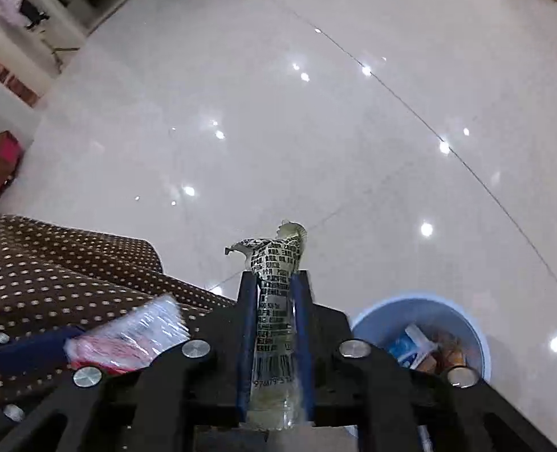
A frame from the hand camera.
Checking: how far is the spot at (346,394) from my camera right now in millimetres? Number only.
70

Give me the range from the camera to the bin at (480,339). [millimetres] Number only.
445

Where along the depth axis is the spot at (267,200), counting from the camera in millimetres? Number only.
1080

